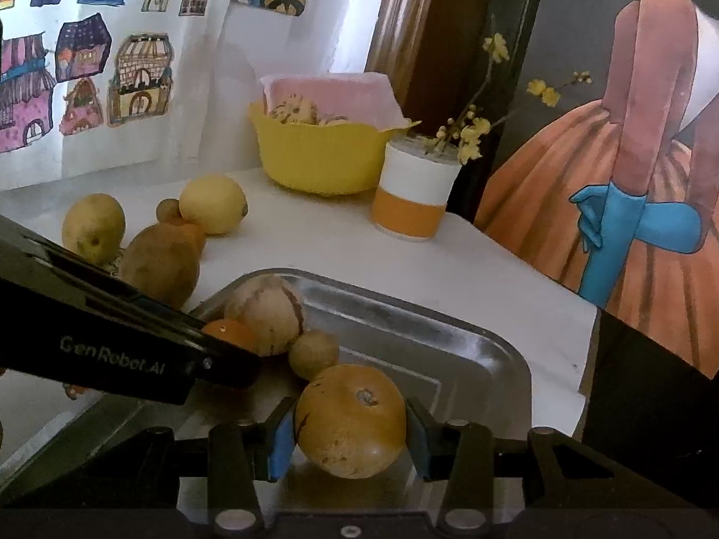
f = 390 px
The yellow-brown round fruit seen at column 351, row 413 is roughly 3.6 cm across.
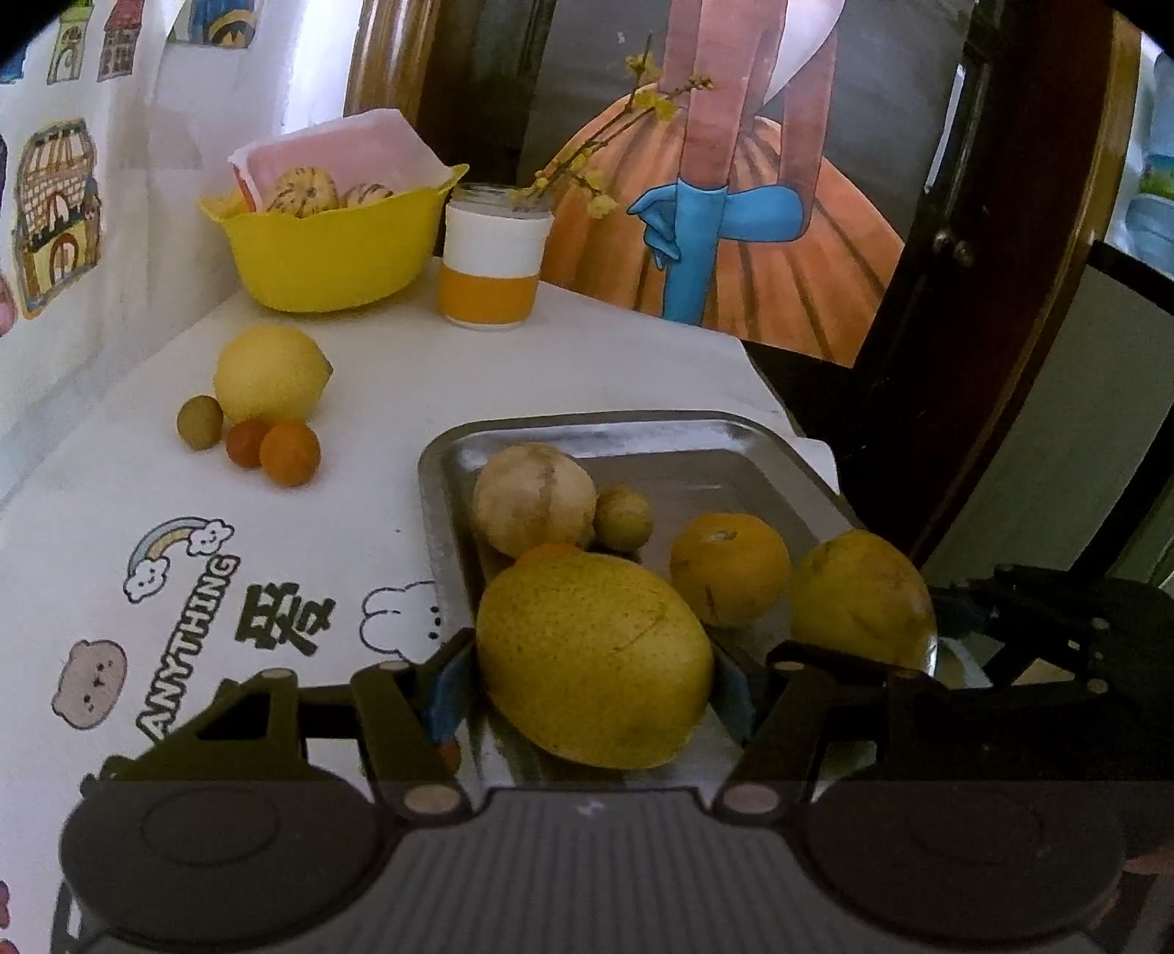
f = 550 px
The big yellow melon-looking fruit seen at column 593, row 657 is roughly 5.8 cm across.
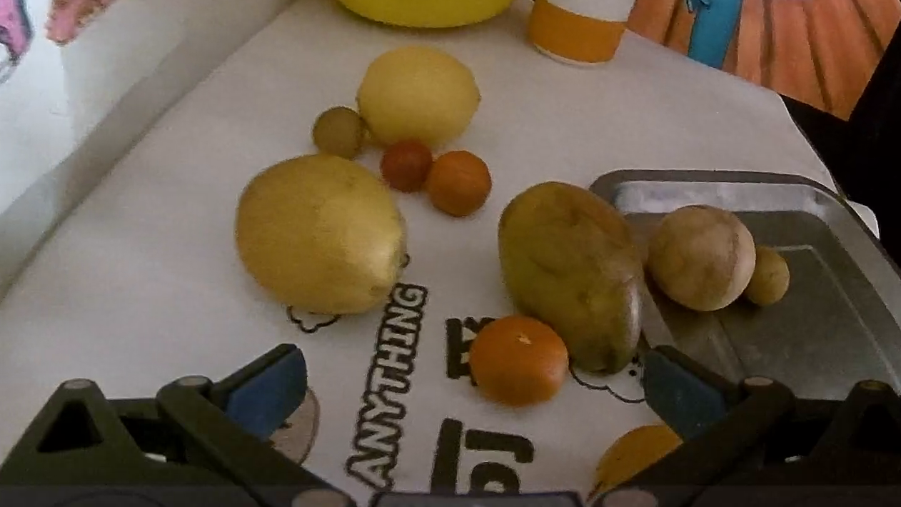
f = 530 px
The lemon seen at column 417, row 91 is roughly 6.1 cm across.
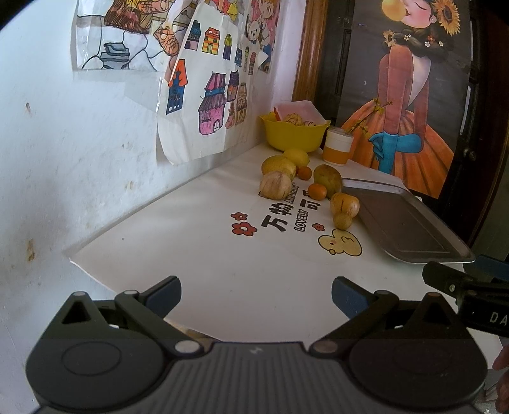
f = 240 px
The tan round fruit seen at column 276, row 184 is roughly 4.7 cm across.
